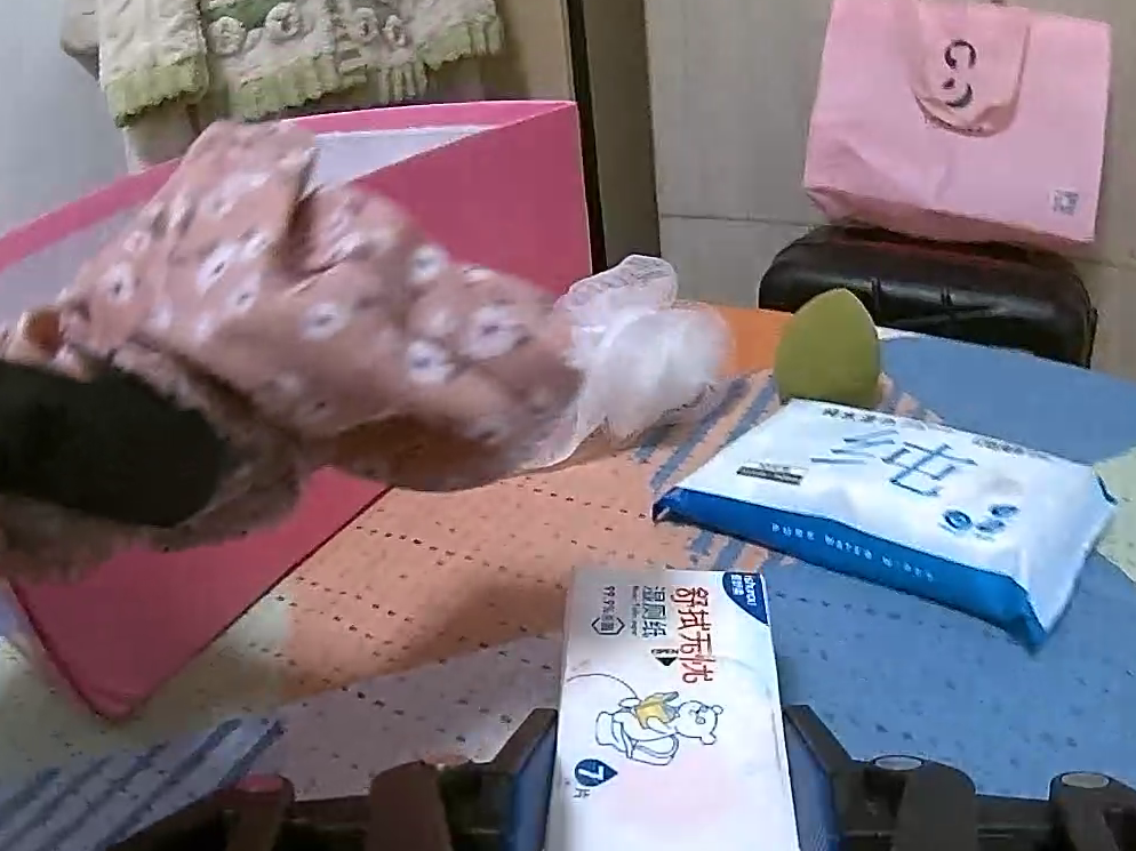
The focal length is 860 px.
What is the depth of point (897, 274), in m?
0.82
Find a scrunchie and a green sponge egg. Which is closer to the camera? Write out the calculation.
Scrunchie: pixel (317, 340), depth ~ 9.6 cm
Green sponge egg: pixel (828, 346), depth ~ 30.2 cm
Comparison: 9.6 < 30.2
Closer to the camera: scrunchie
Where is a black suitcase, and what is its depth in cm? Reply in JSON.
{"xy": [928, 295], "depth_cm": 79.9}
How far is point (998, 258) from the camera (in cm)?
83.0
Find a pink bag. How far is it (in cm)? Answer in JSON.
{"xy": [957, 112], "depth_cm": 76.2}
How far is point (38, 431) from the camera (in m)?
0.09
